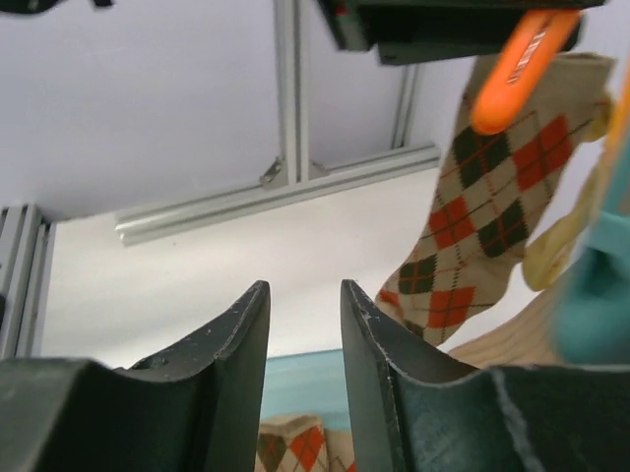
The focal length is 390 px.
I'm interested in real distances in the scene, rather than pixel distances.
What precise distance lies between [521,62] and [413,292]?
23.6cm

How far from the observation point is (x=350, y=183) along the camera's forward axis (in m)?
0.72

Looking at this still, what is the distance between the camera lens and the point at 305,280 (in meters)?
0.56

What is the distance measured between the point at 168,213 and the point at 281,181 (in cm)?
18.9

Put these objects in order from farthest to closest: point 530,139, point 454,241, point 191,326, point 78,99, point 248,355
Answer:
1. point 78,99
2. point 191,326
3. point 454,241
4. point 530,139
5. point 248,355

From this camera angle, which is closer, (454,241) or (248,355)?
(248,355)

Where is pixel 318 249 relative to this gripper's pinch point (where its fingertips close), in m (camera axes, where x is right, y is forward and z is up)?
(0.009, 0.457, 0.004)

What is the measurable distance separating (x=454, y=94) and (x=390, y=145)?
20.4cm

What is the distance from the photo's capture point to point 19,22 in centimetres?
51.0

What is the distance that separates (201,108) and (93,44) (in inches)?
7.03

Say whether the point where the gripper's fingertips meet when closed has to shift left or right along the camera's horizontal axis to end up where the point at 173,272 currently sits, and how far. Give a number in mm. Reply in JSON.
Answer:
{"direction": "left", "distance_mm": 204}

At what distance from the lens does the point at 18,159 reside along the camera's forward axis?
62.2 centimetres

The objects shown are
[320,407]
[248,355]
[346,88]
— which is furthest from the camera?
[346,88]

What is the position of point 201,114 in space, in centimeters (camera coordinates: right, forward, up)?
(-20.0, 67.6, 21.9)

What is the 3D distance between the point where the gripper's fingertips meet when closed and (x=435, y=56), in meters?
0.12

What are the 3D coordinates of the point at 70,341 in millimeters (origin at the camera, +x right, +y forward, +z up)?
(-309, 482, -130)

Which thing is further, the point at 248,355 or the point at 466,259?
the point at 466,259

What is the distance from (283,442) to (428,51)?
1.219 feet

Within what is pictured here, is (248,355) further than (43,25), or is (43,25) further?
(43,25)

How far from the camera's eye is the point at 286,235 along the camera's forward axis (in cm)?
62.6

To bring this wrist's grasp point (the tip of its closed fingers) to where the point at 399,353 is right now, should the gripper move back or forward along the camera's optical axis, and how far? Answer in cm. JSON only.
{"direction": "back", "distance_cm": 6.7}

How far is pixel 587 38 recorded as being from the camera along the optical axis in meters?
0.46

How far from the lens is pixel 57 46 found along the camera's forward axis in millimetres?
540

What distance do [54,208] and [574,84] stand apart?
791mm

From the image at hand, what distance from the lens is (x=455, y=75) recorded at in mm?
686

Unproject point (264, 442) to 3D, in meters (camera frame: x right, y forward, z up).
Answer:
(-0.051, 0.389, -0.207)

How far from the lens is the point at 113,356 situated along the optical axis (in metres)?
0.47
